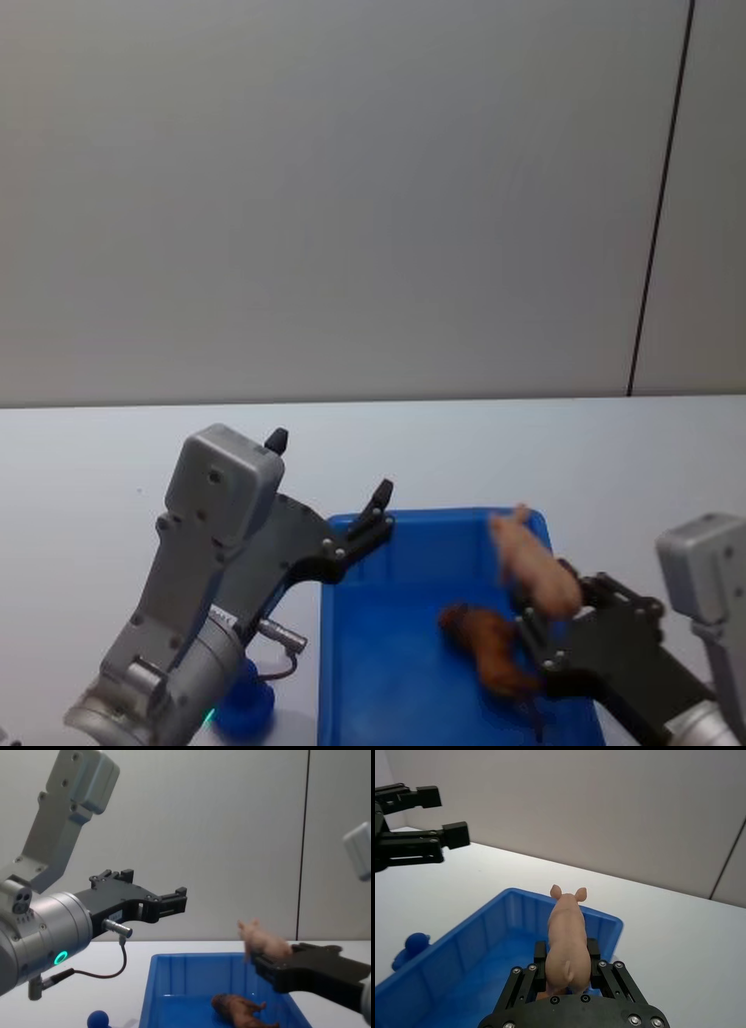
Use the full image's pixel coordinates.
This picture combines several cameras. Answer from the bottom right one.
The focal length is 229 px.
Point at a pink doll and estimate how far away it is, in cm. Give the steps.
Location: (566, 924)
Endpoints: (548, 939), (586, 939)
Span in pixels = 586 - 548 = 38 px
Actual span: about 2.6 cm
Distance = focal length * actual span / span in pixels = 229 * 2.6 / 38 = 15.7 cm
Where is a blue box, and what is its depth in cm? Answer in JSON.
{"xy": [462, 941], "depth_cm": 27.5}
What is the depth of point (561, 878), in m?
0.534
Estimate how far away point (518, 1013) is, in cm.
9.9
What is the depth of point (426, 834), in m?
0.165
